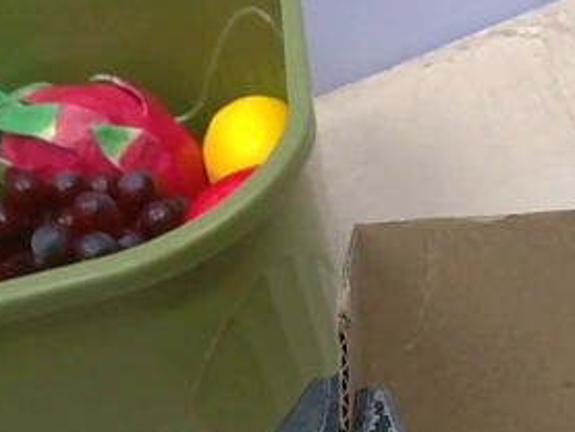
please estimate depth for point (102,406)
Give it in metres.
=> about 0.322 m
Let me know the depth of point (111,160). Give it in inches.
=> about 17.5 in
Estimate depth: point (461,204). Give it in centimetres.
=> about 49.9 cm
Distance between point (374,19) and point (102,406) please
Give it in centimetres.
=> about 39.9 cm
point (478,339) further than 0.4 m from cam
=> no
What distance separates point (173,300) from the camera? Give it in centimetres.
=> about 28.7 cm
